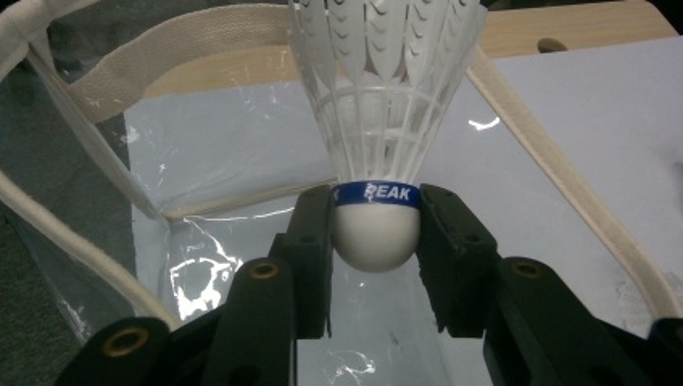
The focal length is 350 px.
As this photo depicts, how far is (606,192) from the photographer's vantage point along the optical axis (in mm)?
387

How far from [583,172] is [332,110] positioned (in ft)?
1.33

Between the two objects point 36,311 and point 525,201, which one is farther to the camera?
point 36,311

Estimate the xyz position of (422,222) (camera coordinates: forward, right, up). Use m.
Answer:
(0.096, 0.022, -0.008)

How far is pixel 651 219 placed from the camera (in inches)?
15.01

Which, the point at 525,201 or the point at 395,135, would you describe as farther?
the point at 525,201

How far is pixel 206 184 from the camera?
32.4 cm

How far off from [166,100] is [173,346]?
1.149 ft

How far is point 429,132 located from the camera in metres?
0.10

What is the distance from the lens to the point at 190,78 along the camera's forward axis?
1.203ft

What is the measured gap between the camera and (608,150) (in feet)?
1.35

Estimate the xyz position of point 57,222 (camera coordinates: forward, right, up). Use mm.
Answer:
(97, -79, -8)

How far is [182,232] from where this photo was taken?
0.994 ft

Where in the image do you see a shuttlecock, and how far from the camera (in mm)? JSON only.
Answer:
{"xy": [379, 121], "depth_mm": 91}

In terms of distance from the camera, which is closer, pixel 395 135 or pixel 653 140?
pixel 395 135

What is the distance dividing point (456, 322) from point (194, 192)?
292mm

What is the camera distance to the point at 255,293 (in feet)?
0.20

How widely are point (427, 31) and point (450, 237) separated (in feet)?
0.16
